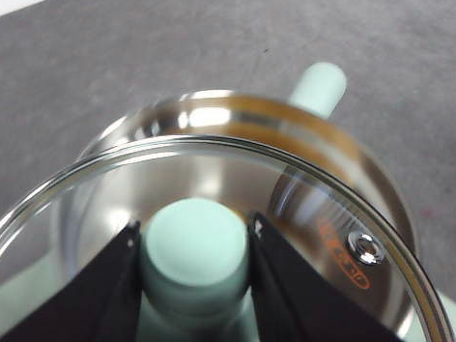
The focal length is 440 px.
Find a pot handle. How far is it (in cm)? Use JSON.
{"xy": [318, 92], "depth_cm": 28.6}
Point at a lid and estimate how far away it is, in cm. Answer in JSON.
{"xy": [58, 227], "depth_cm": 16.1}
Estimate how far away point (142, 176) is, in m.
0.175
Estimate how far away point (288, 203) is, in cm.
17.0
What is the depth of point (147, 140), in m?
0.179
